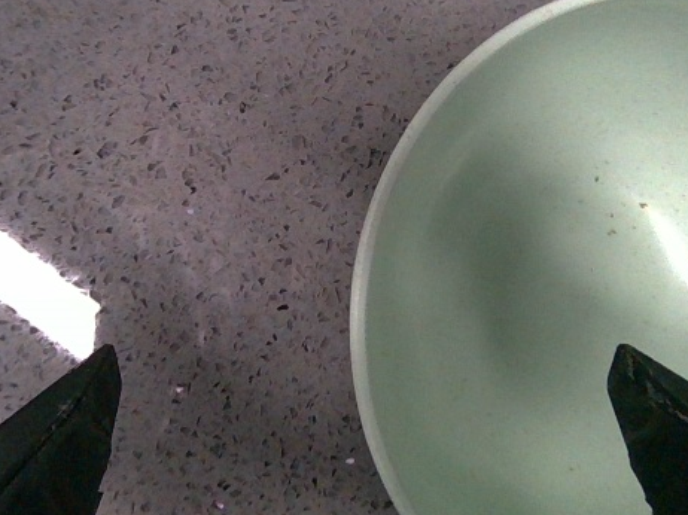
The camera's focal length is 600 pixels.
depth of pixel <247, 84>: 6 inches
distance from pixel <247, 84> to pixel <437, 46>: 2 inches
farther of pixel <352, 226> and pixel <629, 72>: pixel <352, 226>
